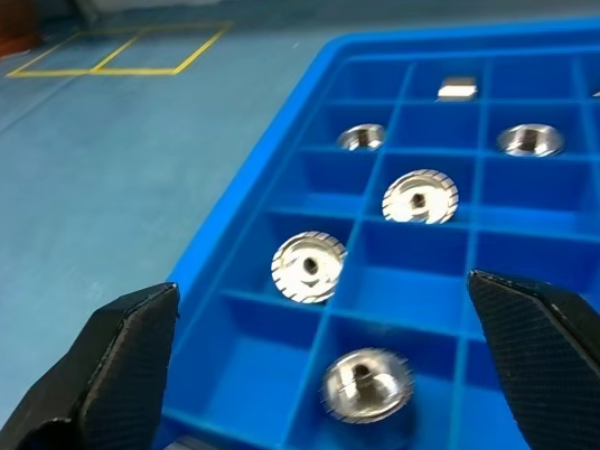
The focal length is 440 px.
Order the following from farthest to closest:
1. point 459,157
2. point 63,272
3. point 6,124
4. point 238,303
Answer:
1. point 6,124
2. point 63,272
3. point 459,157
4. point 238,303

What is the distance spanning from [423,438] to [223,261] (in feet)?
0.353

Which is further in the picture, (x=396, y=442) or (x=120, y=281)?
(x=120, y=281)

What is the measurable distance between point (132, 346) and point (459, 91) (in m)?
0.269

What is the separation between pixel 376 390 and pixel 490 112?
0.599 ft

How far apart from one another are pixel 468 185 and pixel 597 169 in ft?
0.186

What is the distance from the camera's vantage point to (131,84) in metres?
0.488

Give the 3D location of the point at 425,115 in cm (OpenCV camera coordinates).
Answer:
(7.7, -6.7, 27.4)

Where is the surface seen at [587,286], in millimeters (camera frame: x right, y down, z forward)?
(122, 26, 190)

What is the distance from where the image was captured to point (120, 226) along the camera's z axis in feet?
1.012

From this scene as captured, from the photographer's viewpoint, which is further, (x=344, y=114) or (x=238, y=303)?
(x=344, y=114)

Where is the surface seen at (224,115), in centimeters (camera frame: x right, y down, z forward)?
(-6.9, -9.9, 39.8)

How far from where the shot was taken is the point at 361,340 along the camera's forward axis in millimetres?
178

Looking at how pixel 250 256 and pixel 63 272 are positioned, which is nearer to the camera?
pixel 250 256

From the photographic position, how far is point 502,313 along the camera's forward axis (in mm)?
93

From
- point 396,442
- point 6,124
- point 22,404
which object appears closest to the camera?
point 22,404

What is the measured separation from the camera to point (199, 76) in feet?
1.536

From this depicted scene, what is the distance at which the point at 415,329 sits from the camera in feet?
0.541

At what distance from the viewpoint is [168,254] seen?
10.97 inches

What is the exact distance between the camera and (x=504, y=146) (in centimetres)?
25.0

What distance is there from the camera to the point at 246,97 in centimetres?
41.5

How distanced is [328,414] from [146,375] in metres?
0.095

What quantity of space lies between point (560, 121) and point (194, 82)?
1.131 ft
